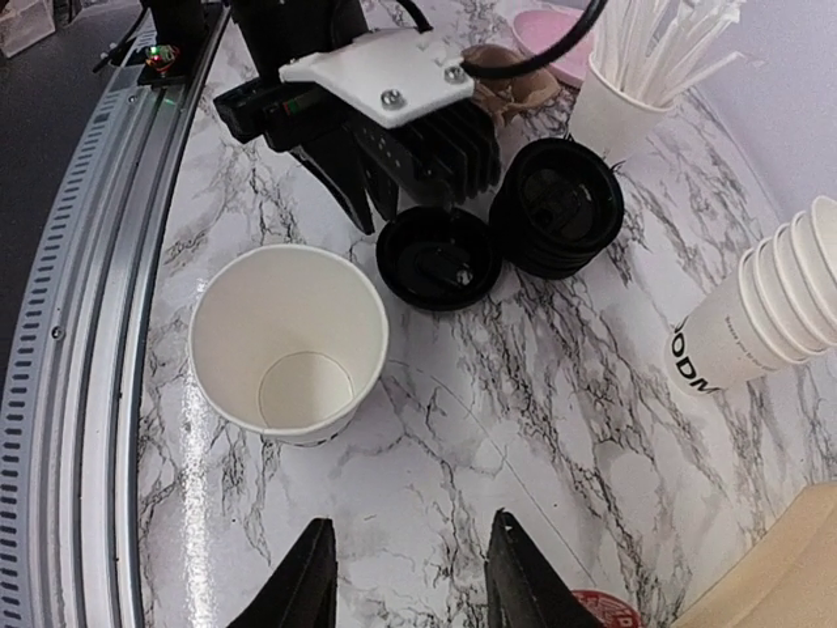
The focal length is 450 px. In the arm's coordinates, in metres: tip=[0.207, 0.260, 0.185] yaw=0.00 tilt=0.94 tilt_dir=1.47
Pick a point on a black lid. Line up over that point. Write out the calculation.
Black lid: pixel (440, 261)
Spot straight below the gripper: (370, 532)
Gap right in the picture ≈ 0.047 m
Gap up in the picture ≈ 0.189 m
Picture right, in the arm's axes = (cos(yaw), sin(yaw)) = (cos(0.00), sin(0.00)) = (1.000, 0.000)
Picture up, in the arm's axes = (-sin(yaw), cos(yaw)) = (0.000, 1.000)
Move = gap right * picture right + gap up * picture up = 0.047 * (1.000, 0.000) + 0.189 * (0.000, 1.000) = (0.047, 0.189) m
New position = tip + move = (0.207, 0.260) + (0.047, 0.189) = (0.254, 0.449) m
Distance to move = sqrt(0.047^2 + 0.189^2) = 0.195 m
Lined up already (within 0.02 m)? 0.195 >= 0.02, so no
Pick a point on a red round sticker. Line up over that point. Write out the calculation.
Red round sticker: pixel (617, 611)
Spot straight below the gripper: (370, 532)
Gap right in the picture ≈ 0.131 m
Gap up in the picture ≈ -0.056 m
Picture right, in the arm's axes = (cos(yaw), sin(yaw)) = (cos(0.00), sin(0.00)) = (1.000, 0.000)
Picture up, in the arm's axes = (-sin(yaw), cos(yaw)) = (0.000, 1.000)
Move = gap right * picture right + gap up * picture up = 0.131 * (1.000, 0.000) + (-0.056) * (0.000, 1.000) = (0.131, -0.056) m
New position = tip + move = (0.207, 0.260) + (0.131, -0.056) = (0.338, 0.204) m
Distance to move = sqrt(0.131^2 + (-0.056)^2) = 0.142 m
Lined up already (within 0.02 m)? 0.142 >= 0.02, so no
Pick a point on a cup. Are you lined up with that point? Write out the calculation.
Cup: pixel (611, 123)
Spot straight below the gripper: (370, 532)
Gap right in the picture ≈ 0.191 m
Gap up in the picture ≈ 0.301 m
Picture right, in the arm's axes = (cos(yaw), sin(yaw)) = (cos(0.00), sin(0.00)) = (1.000, 0.000)
Picture up, in the arm's axes = (-sin(yaw), cos(yaw)) = (0.000, 1.000)
Move = gap right * picture right + gap up * picture up = 0.191 * (1.000, 0.000) + 0.301 * (0.000, 1.000) = (0.191, 0.301) m
New position = tip + move = (0.207, 0.260) + (0.191, 0.301) = (0.398, 0.561) m
Distance to move = sqrt(0.191^2 + 0.301^2) = 0.356 m
Lined up (within 0.02 m)? 0.356 >= 0.02, so no
